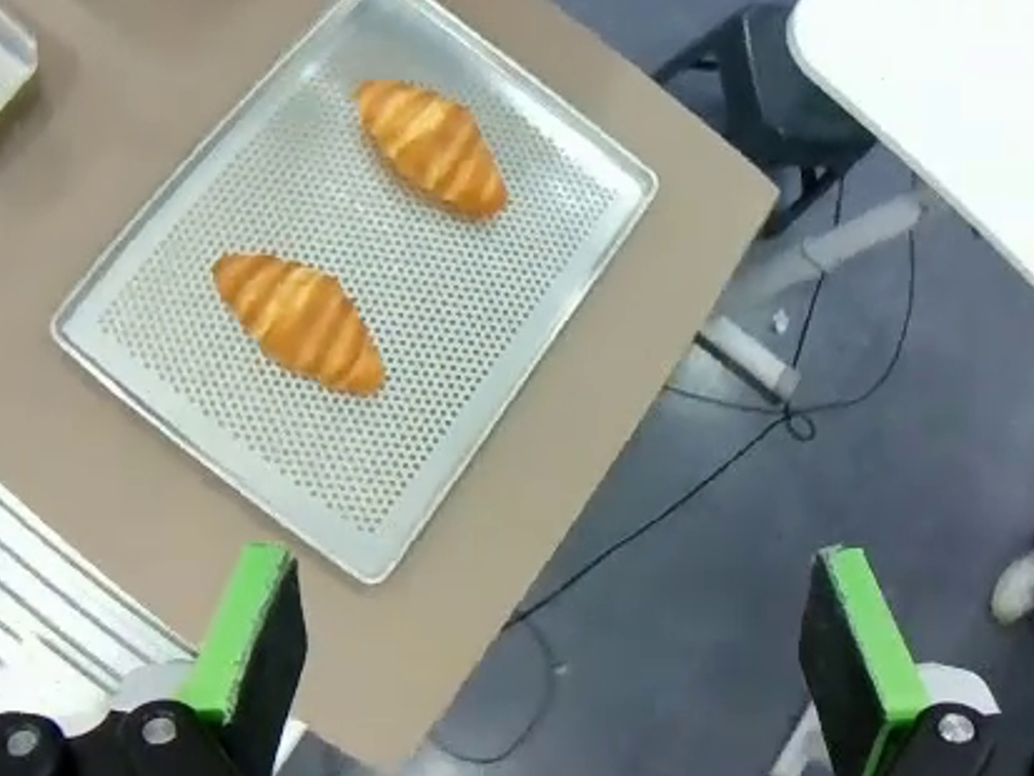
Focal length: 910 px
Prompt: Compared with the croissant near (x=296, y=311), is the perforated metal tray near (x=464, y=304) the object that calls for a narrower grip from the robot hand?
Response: no

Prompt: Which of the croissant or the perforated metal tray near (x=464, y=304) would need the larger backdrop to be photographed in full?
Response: the perforated metal tray

